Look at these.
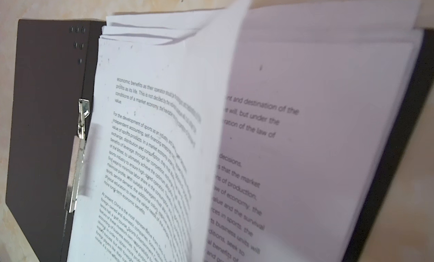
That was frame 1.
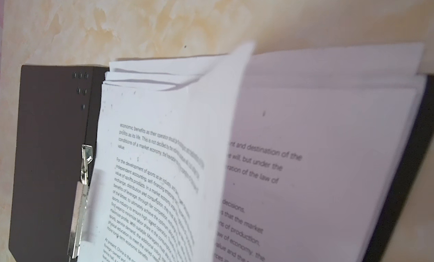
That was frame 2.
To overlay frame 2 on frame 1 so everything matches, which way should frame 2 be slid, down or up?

Up.

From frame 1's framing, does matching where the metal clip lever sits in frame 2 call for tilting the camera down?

No.

